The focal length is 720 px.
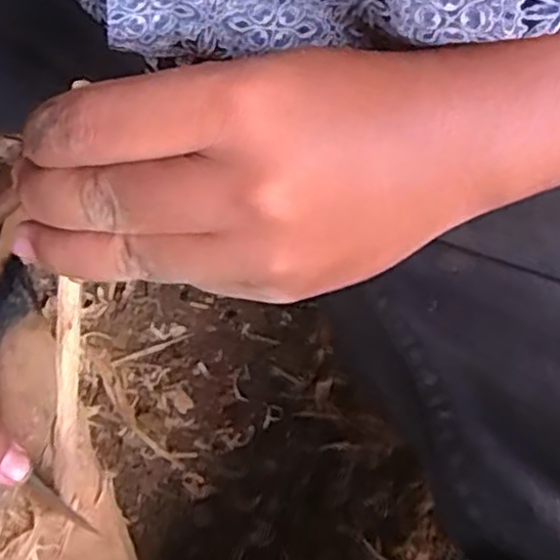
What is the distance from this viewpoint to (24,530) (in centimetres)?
37.8

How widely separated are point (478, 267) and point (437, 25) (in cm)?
8.9

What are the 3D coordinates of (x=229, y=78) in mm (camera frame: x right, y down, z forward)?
(-14, -55, 189)

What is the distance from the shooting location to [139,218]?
8.11 inches

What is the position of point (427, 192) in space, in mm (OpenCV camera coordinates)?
(46, -28, 230)

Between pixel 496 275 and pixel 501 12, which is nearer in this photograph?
pixel 501 12

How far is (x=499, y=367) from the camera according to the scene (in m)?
0.266

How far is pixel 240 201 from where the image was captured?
0.192 m

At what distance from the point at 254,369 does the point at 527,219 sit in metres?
0.220

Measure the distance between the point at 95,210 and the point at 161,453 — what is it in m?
0.238

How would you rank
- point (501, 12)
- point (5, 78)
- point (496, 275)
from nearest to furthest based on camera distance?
point (501, 12), point (496, 275), point (5, 78)

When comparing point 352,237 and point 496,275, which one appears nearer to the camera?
point 352,237

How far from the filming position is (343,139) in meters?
0.203

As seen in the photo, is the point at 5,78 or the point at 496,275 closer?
the point at 496,275

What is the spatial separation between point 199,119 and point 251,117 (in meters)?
0.014

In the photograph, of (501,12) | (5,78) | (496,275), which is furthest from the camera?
(5,78)

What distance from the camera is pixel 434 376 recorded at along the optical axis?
0.289 m

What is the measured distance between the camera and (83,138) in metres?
0.193

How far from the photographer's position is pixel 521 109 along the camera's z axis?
22.8 centimetres

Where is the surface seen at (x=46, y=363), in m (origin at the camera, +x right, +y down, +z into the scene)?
(-0.136, 0.047, 0.419)

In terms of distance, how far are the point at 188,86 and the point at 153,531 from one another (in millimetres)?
289

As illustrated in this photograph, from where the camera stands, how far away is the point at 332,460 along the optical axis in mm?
418

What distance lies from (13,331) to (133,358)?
7.3 centimetres
